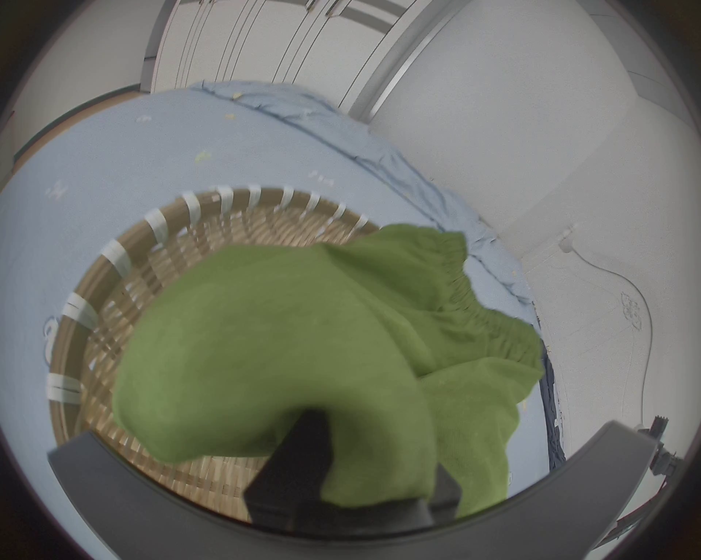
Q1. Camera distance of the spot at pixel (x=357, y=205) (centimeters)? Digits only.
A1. 33.3

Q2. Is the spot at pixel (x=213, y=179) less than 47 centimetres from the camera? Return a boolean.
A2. True

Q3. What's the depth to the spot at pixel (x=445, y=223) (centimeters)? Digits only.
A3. 53.7

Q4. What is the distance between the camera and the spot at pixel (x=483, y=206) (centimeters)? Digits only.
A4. 138.2

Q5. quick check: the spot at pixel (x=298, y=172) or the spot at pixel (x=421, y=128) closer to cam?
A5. spot at pixel (x=298, y=172)

